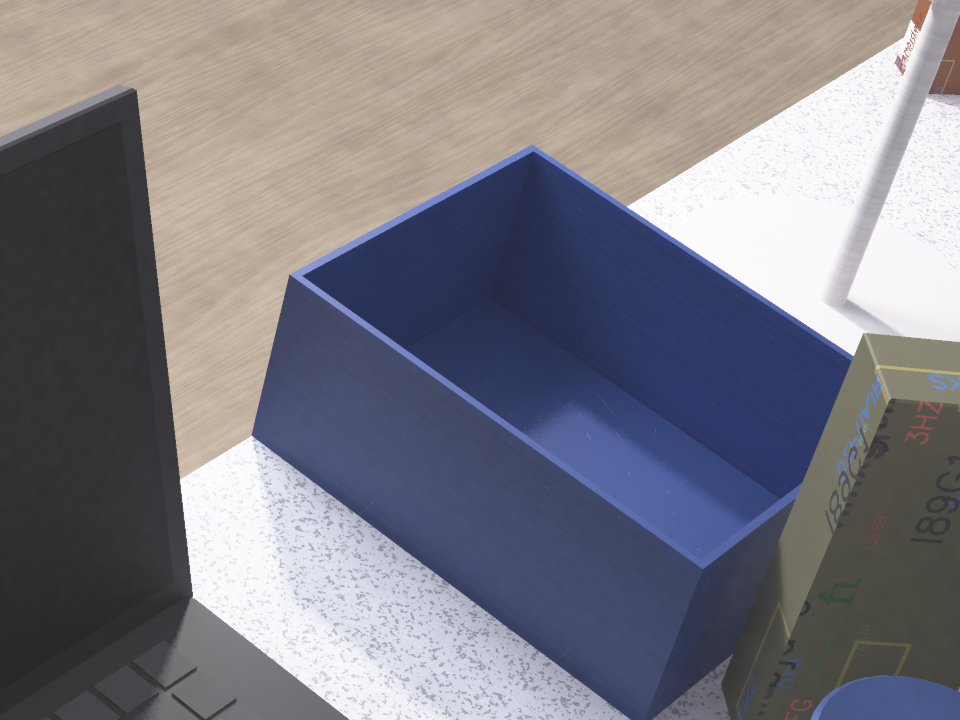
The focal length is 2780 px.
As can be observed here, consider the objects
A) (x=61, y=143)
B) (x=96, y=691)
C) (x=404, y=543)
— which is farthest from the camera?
(x=404, y=543)

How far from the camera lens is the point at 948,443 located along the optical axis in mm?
923

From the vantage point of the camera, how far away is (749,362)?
3.638 feet

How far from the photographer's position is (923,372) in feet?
3.025

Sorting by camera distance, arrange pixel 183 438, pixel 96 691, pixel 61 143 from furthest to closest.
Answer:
1. pixel 183 438
2. pixel 96 691
3. pixel 61 143

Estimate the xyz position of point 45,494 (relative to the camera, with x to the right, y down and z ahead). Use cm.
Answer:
(-14.4, 4.5, 92.1)

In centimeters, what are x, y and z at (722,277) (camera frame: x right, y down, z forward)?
(9.6, -3.3, 110.1)

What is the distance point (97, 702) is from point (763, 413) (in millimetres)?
313

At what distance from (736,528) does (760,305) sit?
90 mm

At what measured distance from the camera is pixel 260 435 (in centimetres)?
108.3

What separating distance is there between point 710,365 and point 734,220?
0.488 feet

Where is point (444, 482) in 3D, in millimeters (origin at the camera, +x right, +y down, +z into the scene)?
(-13, 45, 1027)

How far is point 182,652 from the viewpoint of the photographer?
3.186ft

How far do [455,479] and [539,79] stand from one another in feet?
5.549

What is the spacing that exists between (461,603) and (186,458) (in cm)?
112.8

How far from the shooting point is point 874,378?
0.920m

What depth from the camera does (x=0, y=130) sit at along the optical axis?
2419 millimetres

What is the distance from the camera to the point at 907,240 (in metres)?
1.274

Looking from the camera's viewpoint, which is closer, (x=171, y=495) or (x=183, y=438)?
(x=171, y=495)

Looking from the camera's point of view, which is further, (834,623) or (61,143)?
(834,623)

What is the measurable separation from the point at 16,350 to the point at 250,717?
0.512ft

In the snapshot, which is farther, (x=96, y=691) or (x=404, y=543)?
(x=404, y=543)

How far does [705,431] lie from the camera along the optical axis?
1138 mm
